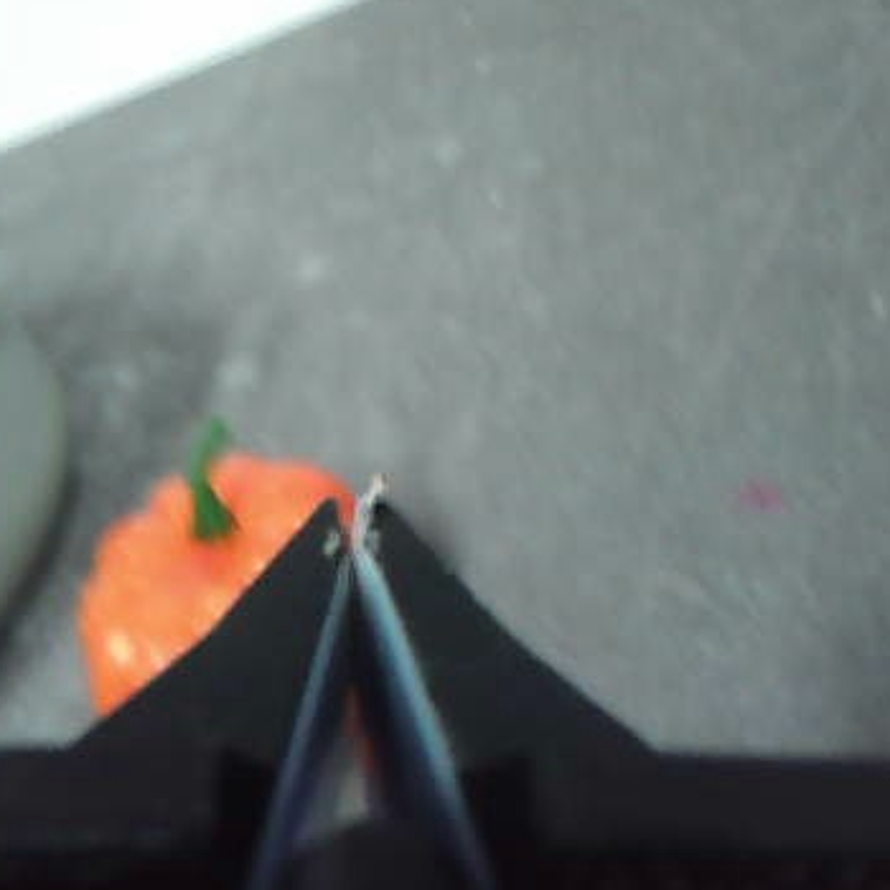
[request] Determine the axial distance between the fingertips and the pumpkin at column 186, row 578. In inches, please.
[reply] Approx. 4.7 inches
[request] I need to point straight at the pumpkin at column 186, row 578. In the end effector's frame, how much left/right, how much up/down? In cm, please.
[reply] 4.0 centimetres to the left, 9.0 centimetres down
